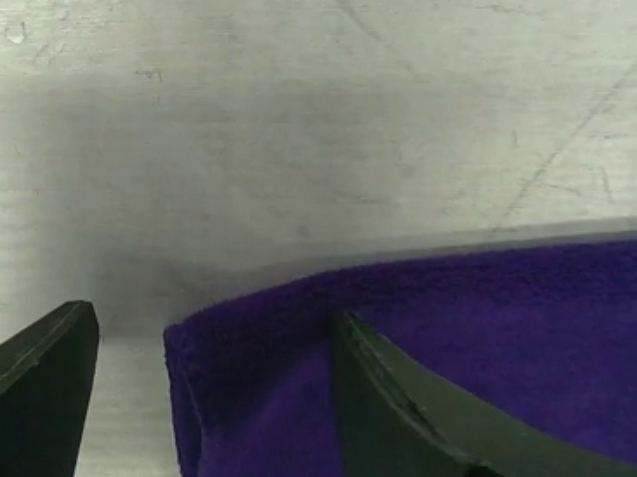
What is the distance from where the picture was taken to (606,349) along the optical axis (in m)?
0.183

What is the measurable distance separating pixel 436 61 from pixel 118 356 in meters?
0.098

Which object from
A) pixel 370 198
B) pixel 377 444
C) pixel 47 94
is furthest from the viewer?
pixel 370 198

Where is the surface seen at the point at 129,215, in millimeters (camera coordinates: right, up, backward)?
(-41, 5, -146)

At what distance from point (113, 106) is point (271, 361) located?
70 millimetres

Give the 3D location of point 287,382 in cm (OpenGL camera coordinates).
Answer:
(-0.8, -3.5, -16.7)

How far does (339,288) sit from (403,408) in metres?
0.071

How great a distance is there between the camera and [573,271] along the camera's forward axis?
0.172m

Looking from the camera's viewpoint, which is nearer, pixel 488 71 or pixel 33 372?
pixel 33 372

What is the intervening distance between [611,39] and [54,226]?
0.125m

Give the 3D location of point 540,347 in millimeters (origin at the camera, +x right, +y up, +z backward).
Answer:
(55, -27, -179)

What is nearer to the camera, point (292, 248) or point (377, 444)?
point (377, 444)

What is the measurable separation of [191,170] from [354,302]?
50 millimetres

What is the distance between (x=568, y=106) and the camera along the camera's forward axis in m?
0.155

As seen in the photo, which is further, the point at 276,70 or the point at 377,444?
the point at 276,70

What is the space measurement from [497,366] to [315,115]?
0.081 meters

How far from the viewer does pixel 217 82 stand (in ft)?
0.452

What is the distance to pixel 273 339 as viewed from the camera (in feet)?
0.533

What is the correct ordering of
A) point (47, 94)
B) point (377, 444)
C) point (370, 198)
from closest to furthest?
1. point (377, 444)
2. point (47, 94)
3. point (370, 198)

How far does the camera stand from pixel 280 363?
0.165 metres

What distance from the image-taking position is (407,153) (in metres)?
0.153

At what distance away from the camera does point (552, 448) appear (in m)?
0.079

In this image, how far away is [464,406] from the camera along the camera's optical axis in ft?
0.306
